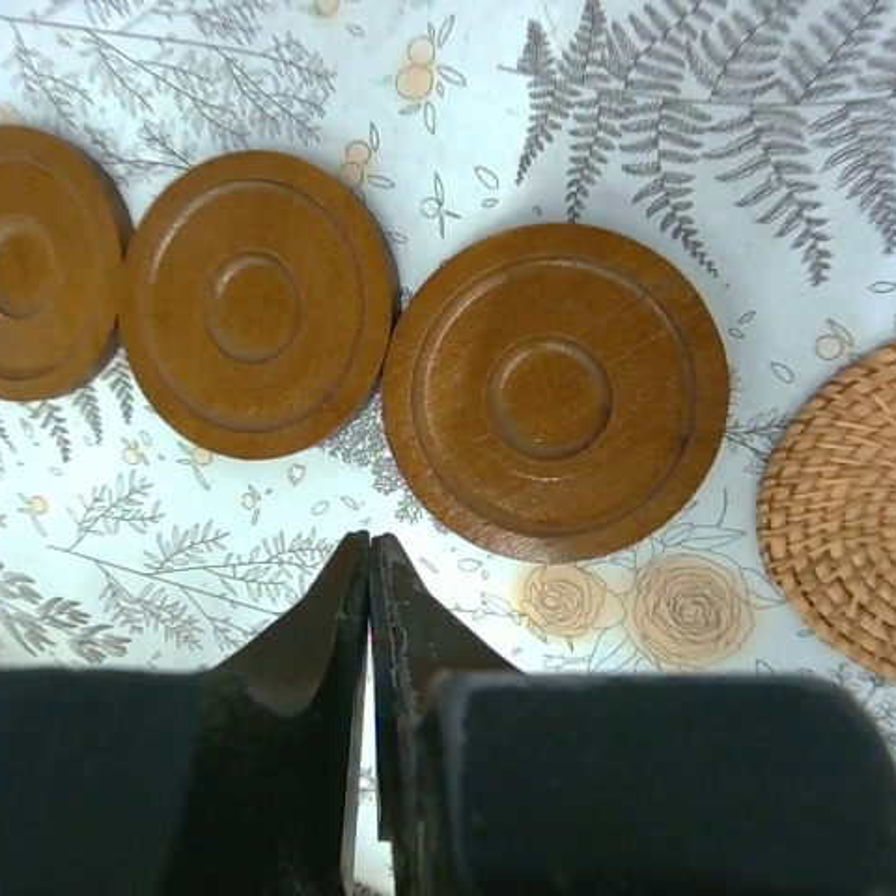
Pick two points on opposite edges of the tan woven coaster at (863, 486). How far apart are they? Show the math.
Real size: about 9.1 cm
Edge pixels: (861, 363), (861, 663)
Apparent size = 663 - 363 = 300 px
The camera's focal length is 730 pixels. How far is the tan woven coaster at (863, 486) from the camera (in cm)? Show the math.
Distance = focal length * real size / apparent size = 730 * 9.1 / 300 = 22.1 cm
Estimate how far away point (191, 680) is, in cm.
3.3
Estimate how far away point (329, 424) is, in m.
0.257
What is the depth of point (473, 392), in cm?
24.4
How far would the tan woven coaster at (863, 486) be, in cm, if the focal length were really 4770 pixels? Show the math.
Distance = focal length * real size / apparent size = 4770 * 9.1 / 300 = 144.7 cm
